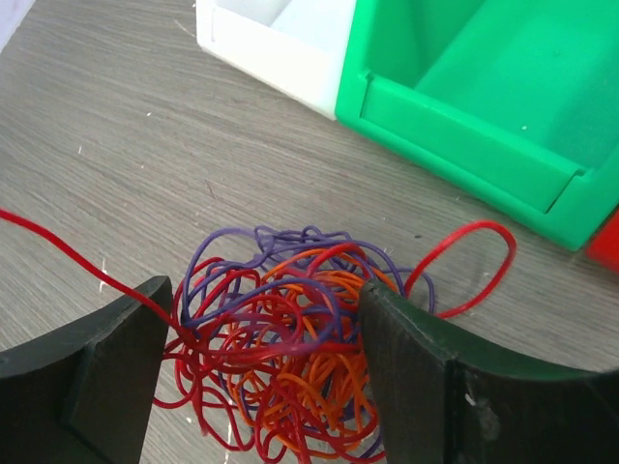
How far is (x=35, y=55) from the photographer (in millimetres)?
398

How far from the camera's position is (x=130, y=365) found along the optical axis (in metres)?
0.10

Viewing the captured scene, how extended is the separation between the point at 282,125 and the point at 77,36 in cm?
26.8

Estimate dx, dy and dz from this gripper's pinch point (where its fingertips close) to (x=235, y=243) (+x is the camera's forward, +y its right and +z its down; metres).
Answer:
(0.095, -0.027, -0.013)

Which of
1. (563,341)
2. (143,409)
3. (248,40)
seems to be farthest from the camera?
(248,40)

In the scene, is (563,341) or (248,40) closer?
(563,341)

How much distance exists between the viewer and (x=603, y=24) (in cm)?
21.3

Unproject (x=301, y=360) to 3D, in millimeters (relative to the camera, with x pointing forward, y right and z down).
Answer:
(140, -3, 43)

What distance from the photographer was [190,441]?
8.31 inches

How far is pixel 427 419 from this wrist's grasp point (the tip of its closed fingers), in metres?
0.07

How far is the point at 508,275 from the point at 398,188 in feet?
0.22

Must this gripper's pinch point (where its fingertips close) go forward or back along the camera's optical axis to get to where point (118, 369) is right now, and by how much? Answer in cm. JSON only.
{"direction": "back", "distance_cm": 5.3}

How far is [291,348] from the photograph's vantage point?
0.436ft

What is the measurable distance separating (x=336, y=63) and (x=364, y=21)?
26 mm

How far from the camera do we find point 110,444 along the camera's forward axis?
9.1cm

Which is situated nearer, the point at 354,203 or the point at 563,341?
the point at 563,341

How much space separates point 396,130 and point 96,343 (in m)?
0.15

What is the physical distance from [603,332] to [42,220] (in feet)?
1.17

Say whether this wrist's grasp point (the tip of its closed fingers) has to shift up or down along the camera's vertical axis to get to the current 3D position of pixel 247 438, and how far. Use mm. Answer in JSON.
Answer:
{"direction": "down", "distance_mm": 82}

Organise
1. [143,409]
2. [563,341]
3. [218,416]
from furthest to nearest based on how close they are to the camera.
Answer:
[218,416] → [563,341] → [143,409]

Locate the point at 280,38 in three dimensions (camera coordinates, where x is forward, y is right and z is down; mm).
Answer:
(223, -16, -103)

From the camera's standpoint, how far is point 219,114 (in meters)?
0.28

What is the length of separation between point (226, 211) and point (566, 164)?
0.564ft

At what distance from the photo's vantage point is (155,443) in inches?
8.50

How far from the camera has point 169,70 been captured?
0.32 meters

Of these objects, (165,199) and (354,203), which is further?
(165,199)

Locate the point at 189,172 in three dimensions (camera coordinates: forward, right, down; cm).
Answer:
(27.4, -8.1, -4.0)
